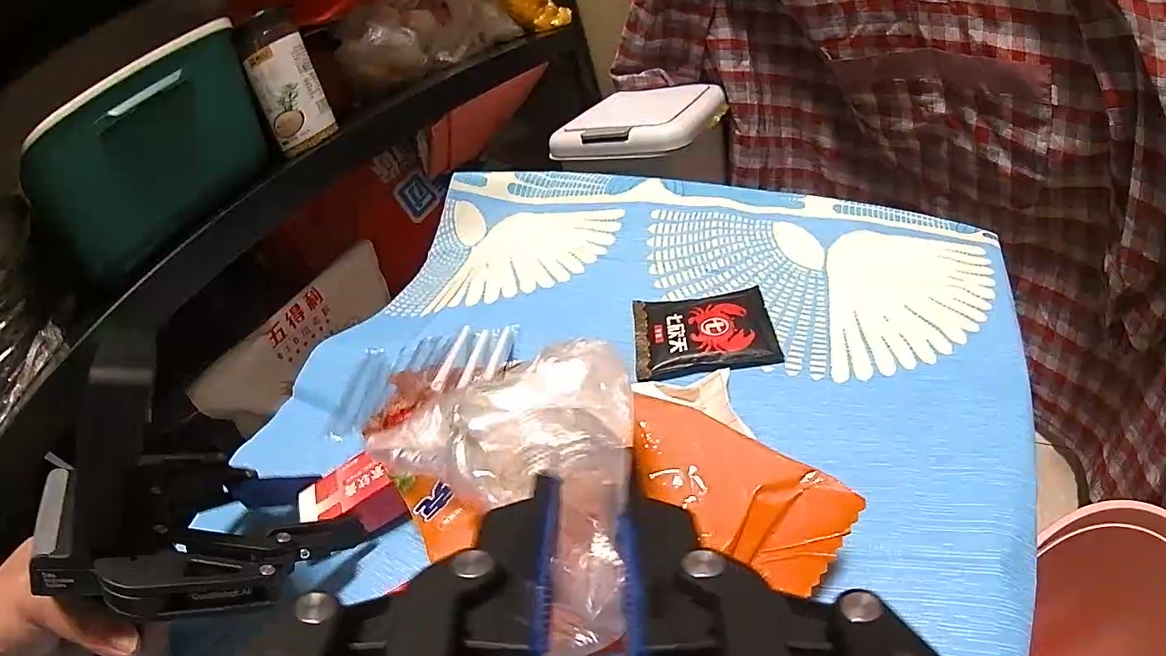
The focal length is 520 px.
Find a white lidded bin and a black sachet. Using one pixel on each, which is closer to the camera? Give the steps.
White lidded bin: pixel (637, 128), depth ≈ 57.2 cm
Black sachet: pixel (699, 329), depth ≈ 31.4 cm
Compare the depths: 31.4 < 57.2
Closer: black sachet
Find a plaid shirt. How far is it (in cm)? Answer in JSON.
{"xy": [963, 44], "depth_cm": 36.4}
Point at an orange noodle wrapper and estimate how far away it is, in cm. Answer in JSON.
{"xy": [754, 497], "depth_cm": 16.5}
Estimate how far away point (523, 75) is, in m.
0.684
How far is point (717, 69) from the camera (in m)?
0.642
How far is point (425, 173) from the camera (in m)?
0.612
